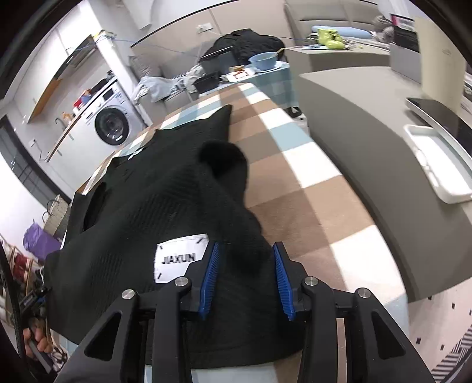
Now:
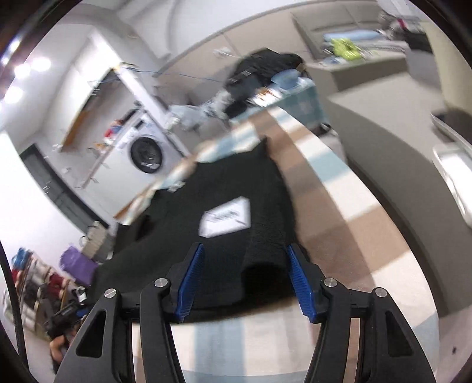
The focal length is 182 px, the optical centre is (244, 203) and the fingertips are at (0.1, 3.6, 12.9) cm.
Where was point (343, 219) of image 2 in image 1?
[300, 187]
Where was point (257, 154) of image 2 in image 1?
[219, 122]
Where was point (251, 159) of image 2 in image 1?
[210, 125]
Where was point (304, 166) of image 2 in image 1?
[265, 136]
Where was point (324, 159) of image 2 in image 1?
[286, 130]
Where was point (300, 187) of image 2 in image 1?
[258, 154]
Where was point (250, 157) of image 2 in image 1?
[212, 125]
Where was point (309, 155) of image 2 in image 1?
[271, 126]
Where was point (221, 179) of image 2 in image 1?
[179, 146]
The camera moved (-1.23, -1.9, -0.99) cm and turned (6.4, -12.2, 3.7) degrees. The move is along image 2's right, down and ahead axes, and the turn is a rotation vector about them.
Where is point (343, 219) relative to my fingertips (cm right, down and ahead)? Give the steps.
Same point in image 1: (300, 187)
Lens distortion: too large to triangulate
Estimated depth ≈ 16.6 cm
Right of the camera ≈ 10.2 cm
Down from the camera ≈ 1.6 cm
From the fingertips = (right, down, depth) - fingertips = (10.2, 1.6, 16.6) - (0.1, 3.6, 12.9) = (10.1, -2.0, 3.7) cm
Between the fingers? no
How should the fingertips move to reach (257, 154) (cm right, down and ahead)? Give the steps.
Same point in image 1: (219, 122)
Lens distortion: small
With the camera's turn undone = (219, 122) rotated by (-6.4, 12.2, -3.7) degrees = (254, 146)
Disparity in y = 146 - 154 = -8 px, too small to triangulate
Estimated depth ≈ 30.7 cm
Right of the camera ≈ 2.3 cm
Down from the camera ≈ -8.7 cm
From the fingertips = (right, down, depth) - fingertips = (2.3, -8.7, 30.7) - (0.1, 3.6, 12.9) = (2.2, -12.3, 17.8) cm
Between the fingers? no
